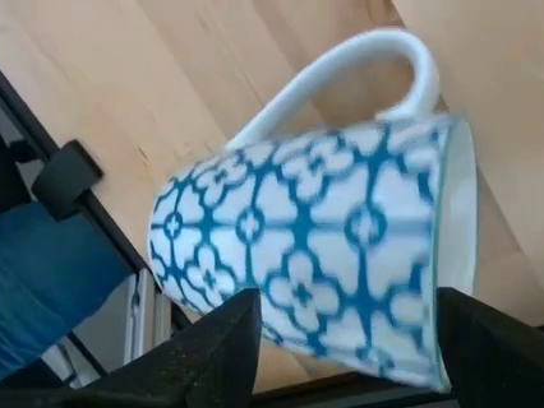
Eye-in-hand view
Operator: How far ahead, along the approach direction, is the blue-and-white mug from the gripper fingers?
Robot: 0.8 cm
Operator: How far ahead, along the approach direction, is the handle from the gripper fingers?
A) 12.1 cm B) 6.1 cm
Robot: B) 6.1 cm
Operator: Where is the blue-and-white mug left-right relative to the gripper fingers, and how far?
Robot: left by 0.8 cm
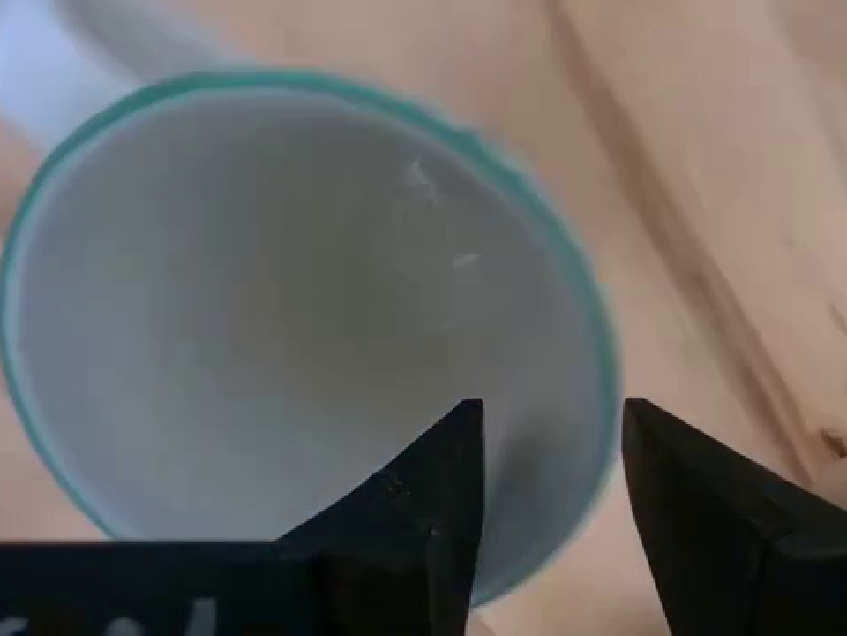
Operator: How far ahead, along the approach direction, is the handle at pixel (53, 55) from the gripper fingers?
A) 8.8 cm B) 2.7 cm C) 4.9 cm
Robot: A) 8.8 cm
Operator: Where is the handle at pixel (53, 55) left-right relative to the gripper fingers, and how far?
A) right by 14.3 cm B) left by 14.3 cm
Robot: B) left by 14.3 cm
